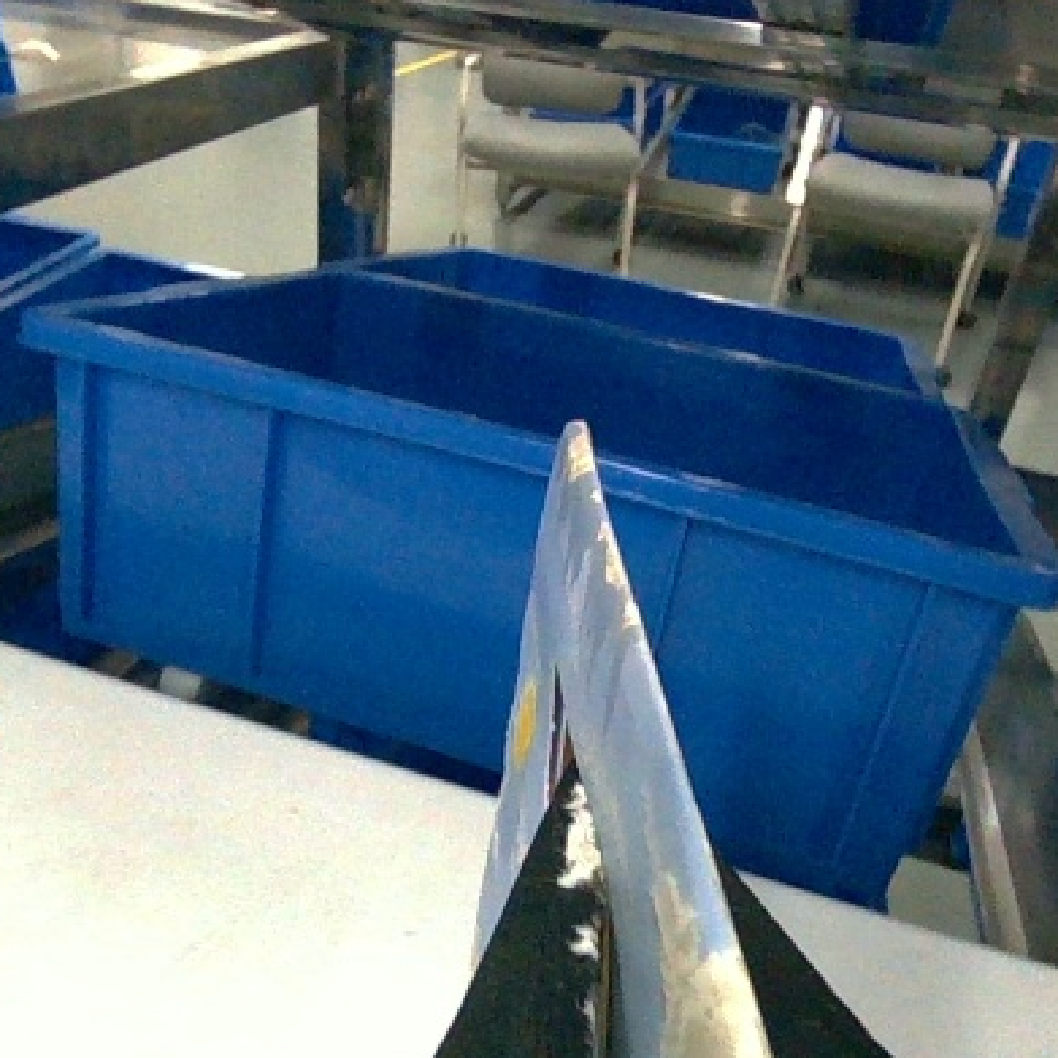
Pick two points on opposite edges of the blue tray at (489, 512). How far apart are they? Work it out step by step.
True span ~ 44.1 cm
Edge pixels: (61, 362), (983, 685)
Span in pixels = sqrt((983 - 61)**2 + (685 - 362)**2) = 977 px
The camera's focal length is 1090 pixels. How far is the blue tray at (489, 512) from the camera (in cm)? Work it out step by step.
Distance = focal length * true span / span in pixels = 1090 * 44.1 / 977 = 49.2 cm
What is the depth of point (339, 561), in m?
0.509
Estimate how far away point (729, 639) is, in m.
0.460
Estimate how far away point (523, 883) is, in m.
0.077
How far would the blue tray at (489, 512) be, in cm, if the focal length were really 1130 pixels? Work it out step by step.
Distance = focal length * true span / span in pixels = 1130 * 44.1 / 977 = 51.0 cm
